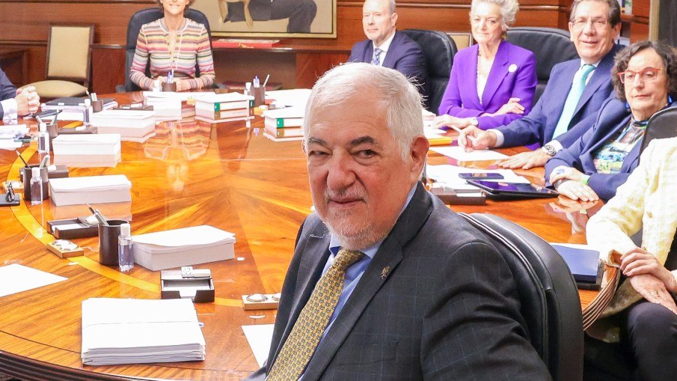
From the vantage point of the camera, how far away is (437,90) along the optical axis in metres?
6.26

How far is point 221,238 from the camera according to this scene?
283 centimetres

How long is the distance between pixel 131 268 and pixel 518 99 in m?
2.98

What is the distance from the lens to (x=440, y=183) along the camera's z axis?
364 centimetres

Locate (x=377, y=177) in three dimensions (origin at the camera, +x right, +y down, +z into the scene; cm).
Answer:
(6, -2, 171)

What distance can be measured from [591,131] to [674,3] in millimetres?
3266

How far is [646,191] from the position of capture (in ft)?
10.2

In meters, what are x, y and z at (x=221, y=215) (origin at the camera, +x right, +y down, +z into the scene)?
(-0.35, 0.08, 3.29)

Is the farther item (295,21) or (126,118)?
(295,21)

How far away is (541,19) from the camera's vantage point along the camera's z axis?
9.15 metres

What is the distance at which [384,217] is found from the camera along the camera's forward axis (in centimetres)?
173

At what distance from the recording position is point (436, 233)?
1.67m

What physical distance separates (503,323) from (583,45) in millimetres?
3060

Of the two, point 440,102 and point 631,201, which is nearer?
point 631,201

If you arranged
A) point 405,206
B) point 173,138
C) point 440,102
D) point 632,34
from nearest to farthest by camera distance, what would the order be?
point 405,206
point 173,138
point 440,102
point 632,34

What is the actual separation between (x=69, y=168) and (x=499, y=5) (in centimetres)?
229

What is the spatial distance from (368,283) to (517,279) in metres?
0.21

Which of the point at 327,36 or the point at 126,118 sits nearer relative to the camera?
the point at 126,118

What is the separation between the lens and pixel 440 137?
4830 millimetres

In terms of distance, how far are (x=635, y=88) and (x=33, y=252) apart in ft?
6.77

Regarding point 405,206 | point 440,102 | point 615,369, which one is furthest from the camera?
point 440,102

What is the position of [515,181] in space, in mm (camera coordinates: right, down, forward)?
(577, -27, 3748)

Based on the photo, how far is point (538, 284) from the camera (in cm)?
161
